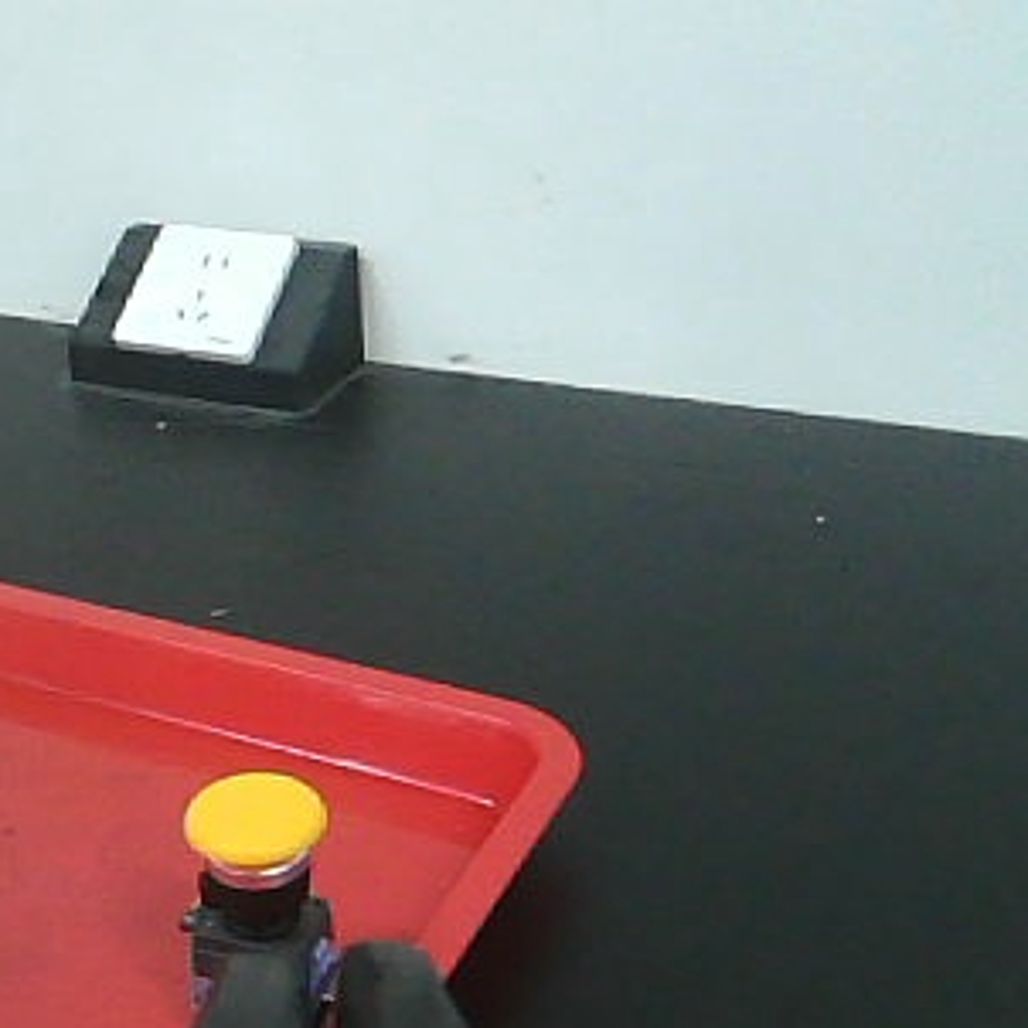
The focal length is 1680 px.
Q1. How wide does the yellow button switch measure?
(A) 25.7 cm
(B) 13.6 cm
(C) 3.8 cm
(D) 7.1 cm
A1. C

